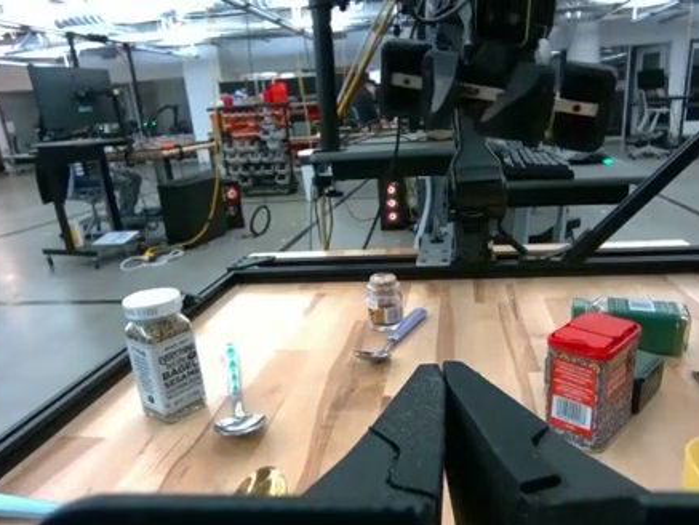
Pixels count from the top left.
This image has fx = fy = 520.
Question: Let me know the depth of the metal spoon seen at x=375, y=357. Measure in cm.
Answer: Close to 51.8 cm.

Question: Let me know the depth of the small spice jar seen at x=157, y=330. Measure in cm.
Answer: Close to 42.5 cm.

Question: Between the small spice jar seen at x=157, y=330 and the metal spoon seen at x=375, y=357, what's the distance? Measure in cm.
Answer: ~20.2 cm

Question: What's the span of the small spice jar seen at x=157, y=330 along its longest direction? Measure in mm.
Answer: close to 113 mm

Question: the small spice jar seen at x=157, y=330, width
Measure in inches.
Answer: Probably around 2.1 in.

